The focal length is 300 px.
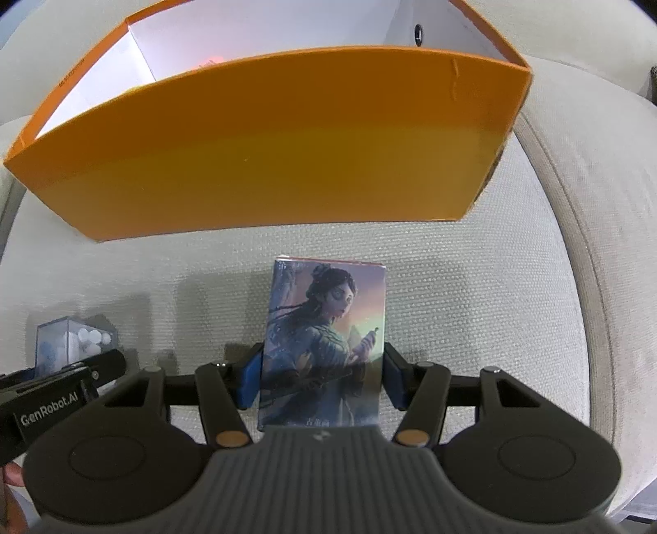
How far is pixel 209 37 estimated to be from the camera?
224mm

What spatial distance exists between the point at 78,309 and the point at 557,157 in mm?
436

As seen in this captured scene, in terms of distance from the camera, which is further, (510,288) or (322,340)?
(510,288)

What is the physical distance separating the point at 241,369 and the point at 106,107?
123 millimetres

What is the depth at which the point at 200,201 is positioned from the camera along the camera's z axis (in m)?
0.16

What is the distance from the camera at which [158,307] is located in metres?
0.17

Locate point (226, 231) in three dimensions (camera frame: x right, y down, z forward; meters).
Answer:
(-0.061, -0.028, 0.189)

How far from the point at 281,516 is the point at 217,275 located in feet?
0.51

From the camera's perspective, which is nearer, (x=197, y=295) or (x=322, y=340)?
(x=322, y=340)

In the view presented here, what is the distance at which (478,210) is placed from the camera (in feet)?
0.61

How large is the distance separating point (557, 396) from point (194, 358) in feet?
0.74

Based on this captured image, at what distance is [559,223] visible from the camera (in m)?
0.18

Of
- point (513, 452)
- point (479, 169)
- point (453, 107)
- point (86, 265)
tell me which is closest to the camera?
point (513, 452)

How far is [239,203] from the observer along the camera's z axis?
0.17 meters

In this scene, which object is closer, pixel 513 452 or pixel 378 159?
pixel 513 452

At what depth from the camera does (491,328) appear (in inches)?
6.15

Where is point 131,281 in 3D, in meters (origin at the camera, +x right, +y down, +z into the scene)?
(-0.130, 0.004, 0.181)

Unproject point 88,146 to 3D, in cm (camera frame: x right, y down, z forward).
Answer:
(-11.6, -6.4, 10.9)

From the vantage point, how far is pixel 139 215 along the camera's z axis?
0.561 feet

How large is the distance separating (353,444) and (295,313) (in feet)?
0.24

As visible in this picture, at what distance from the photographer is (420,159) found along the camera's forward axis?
0.13 m

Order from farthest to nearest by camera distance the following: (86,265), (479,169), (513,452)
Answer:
(86,265)
(479,169)
(513,452)
